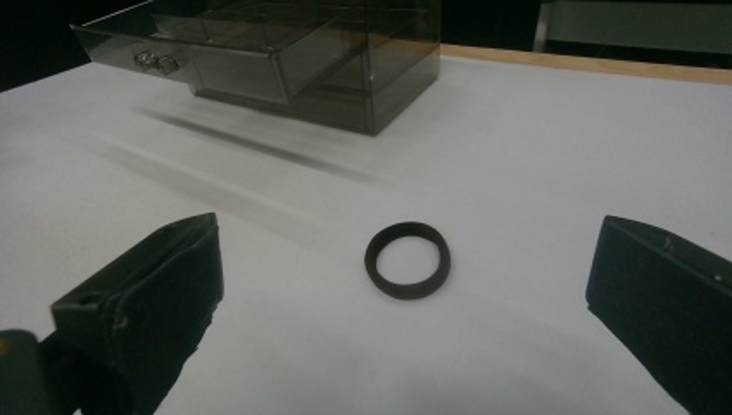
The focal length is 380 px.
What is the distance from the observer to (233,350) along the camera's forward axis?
0.176m

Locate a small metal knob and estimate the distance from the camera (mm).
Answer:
(154, 59), 255 mm

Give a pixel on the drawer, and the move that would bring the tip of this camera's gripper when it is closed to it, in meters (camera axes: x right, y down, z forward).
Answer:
[214, 52], offset (-0.098, -0.098, 0.109)

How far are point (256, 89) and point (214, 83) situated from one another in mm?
39

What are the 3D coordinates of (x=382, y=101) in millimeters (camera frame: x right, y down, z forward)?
(14, -85, 300)

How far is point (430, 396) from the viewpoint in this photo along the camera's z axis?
153 mm

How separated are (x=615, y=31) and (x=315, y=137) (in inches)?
67.33

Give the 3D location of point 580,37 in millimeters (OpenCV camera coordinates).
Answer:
(903, -712, 1561)

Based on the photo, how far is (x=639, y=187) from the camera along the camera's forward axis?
0.777 ft

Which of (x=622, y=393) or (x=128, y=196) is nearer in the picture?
(x=622, y=393)

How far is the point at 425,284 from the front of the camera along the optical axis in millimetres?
189

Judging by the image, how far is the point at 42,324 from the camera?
19.6 centimetres

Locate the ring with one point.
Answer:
(408, 260)

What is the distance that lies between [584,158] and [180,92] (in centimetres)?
41.0

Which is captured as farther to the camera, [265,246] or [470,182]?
[470,182]

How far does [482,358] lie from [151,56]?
27.9cm

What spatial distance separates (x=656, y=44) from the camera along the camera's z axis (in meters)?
1.470

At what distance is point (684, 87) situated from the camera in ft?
1.083

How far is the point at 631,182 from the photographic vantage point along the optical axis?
24.1 centimetres

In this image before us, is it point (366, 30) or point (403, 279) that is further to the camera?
point (366, 30)
